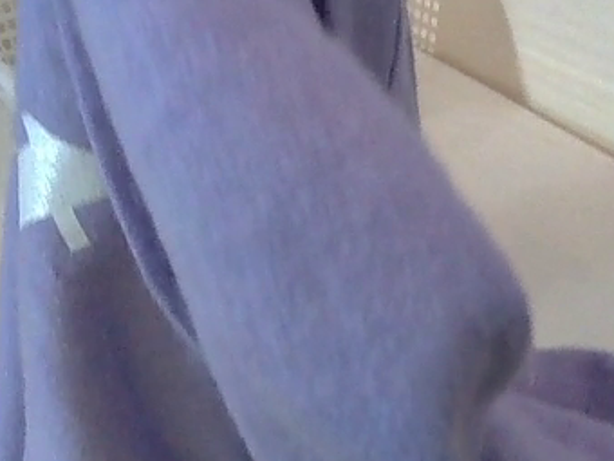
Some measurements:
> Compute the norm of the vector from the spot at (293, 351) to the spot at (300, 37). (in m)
around 0.028 m
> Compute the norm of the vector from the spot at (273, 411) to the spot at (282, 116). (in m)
around 0.026 m
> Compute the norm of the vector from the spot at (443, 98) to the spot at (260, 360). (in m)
around 0.601 m
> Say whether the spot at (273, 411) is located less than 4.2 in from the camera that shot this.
yes
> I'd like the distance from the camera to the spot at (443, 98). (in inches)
around 25.0 in
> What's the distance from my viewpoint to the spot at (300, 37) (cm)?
around 6.5 cm
